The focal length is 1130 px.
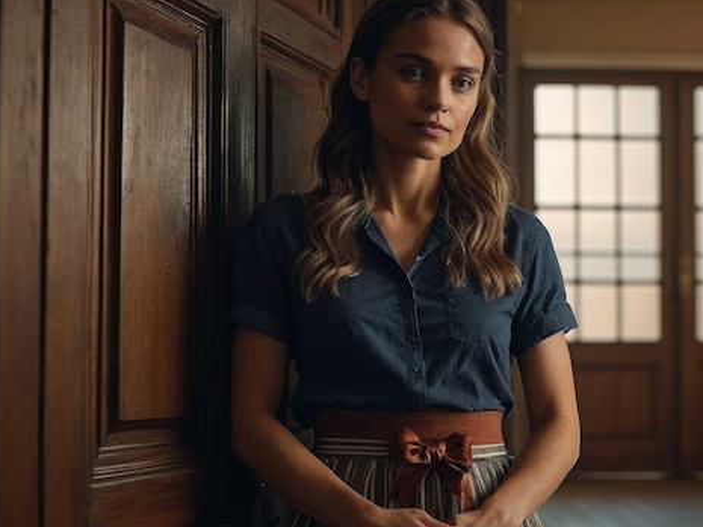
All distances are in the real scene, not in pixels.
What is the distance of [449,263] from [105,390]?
0.50 meters

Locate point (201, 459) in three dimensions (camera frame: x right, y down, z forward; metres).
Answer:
(-0.22, 0.28, 1.64)

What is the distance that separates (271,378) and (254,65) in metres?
0.51

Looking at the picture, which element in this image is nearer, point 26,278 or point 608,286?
point 26,278

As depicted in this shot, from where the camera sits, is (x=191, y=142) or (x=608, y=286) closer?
(x=191, y=142)

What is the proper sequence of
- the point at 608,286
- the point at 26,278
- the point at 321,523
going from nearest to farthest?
the point at 26,278, the point at 321,523, the point at 608,286

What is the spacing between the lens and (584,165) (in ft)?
22.5

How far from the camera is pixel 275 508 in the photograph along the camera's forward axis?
1.90 m

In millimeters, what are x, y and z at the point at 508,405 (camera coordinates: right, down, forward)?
(231, 209, 1658)

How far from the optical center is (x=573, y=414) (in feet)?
5.37

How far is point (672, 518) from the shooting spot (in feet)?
16.3

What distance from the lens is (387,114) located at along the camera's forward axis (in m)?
1.64

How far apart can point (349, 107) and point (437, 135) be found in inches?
8.1

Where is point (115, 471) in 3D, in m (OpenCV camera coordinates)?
(-0.30, 0.26, 1.44)

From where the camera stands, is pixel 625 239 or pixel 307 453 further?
pixel 625 239

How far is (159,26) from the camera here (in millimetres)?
1551

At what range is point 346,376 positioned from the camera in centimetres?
155

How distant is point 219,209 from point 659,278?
5.47m

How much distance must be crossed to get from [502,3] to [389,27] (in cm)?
238

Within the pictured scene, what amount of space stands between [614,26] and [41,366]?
19.8ft

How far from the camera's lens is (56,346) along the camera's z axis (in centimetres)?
130

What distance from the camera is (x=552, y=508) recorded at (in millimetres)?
5330

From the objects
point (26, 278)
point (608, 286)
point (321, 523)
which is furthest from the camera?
point (608, 286)
